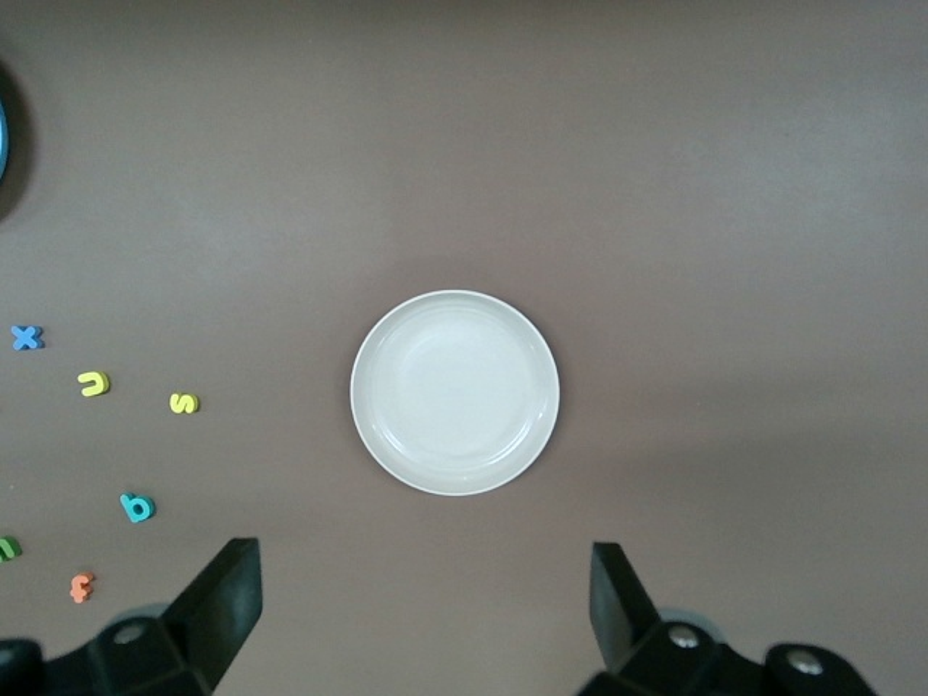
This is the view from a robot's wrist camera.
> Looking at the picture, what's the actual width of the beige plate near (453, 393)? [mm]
200 millimetres
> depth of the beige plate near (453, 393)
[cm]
55.2 centimetres
